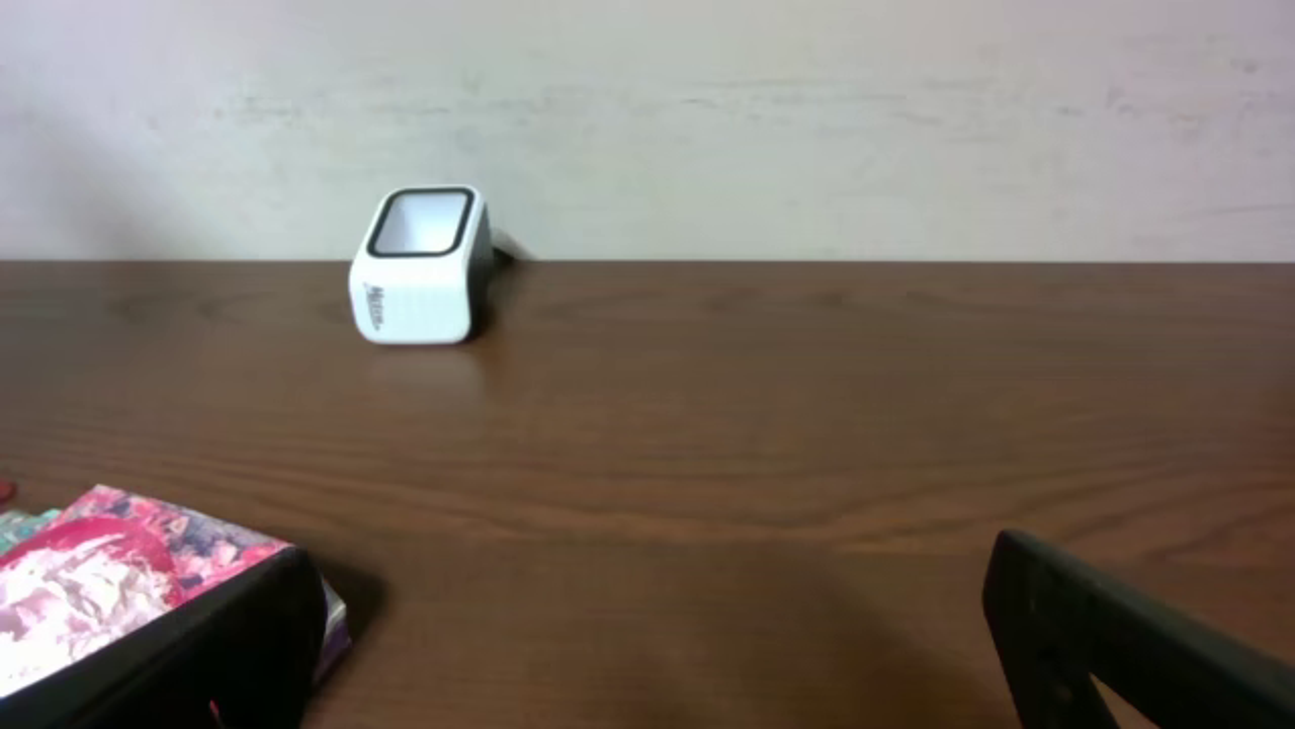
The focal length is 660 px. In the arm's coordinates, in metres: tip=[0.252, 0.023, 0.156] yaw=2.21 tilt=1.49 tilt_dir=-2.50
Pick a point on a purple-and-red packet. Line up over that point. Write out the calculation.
Purple-and-red packet: at (122, 588)
Going straight down, the gripper lands: below the image
Gap right in the image ≈ -0.185 m
Gap up in the image ≈ 0.091 m
Image right, in the arm's axes = (cos(yaw), sin(yaw)) = (cos(2.21), sin(2.21)) = (-0.597, 0.803)
Image up, in the arm's axes = (-sin(yaw), cos(yaw)) = (-0.803, -0.597)
Move = gap right × image right + gap up × image up = -0.185 × (-0.597, 0.803) + 0.091 × (-0.803, -0.597) = (0.037, -0.203) m
Goal = tip + move = (0.252, 0.023) + (0.037, -0.203) = (0.289, -0.180) m
Length of the move = √(0.037² + (-0.203)²) = 0.206 m
Lined up already (within 0.02 m)? 0.206 ≥ 0.02, so no
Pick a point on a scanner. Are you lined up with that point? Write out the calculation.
Scanner: at (423, 266)
Going straight down, the gripper lands: below the image
Gap right in the image ≈ -0.160 m
Gap up in the image ≈ 0.370 m
Image right, in the arm's axes = (cos(yaw), sin(yaw)) = (cos(2.21), sin(2.21)) = (-0.597, 0.803)
Image up, in the arm's axes = (-sin(yaw), cos(yaw)) = (-0.803, -0.597)
Move = gap right × image right + gap up × image up = -0.160 × (-0.597, 0.803) + 0.370 × (-0.803, -0.597) = (-0.202, -0.349) m
Goal = tip + move = (0.252, 0.023) + (-0.202, -0.349) = (0.050, -0.326) m
Length of the move = √((-0.202)² + (-0.349)²) = 0.403 m
Lined up (within 0.02 m)? 0.403 ≥ 0.02, so no
